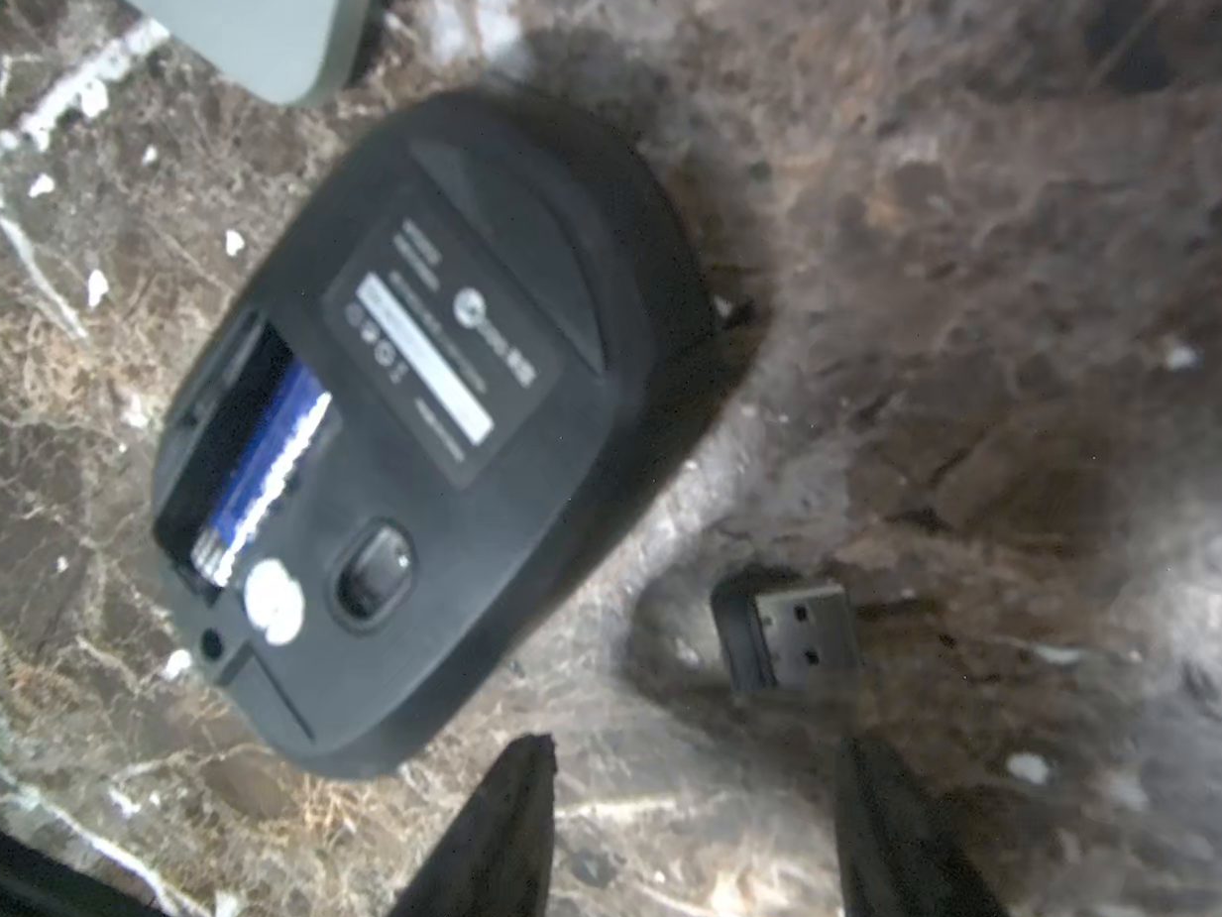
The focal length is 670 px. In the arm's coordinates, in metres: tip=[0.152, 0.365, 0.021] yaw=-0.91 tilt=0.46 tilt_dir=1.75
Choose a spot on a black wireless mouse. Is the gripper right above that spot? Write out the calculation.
Black wireless mouse: pixel (445, 430)
Spot straight below the gripper: (719, 714)
Offset right in the picture ≈ -0.027 m
Offset up in the picture ≈ 0.047 m
Picture right, in the arm's axes = (cos(yaw), sin(yaw)) = (cos(-0.91), sin(-0.91)) = (0.614, -0.790)
Picture up, in the arm's axes = (-sin(yaw), cos(yaw)) = (0.790, 0.614)
Move = offset right * picture right + offset up * picture up = -0.027 * (0.614, -0.790) + 0.047 * (0.790, 0.614) = (0.021, 0.050) m
Target = tip + move = (0.152, 0.365) + (0.021, 0.050) = (0.173, 0.415) m
Distance to move = sqrt(0.021^2 + 0.050^2) = 0.054 m
Lined up (within 0.02 m)? 0.054 >= 0.02, so no
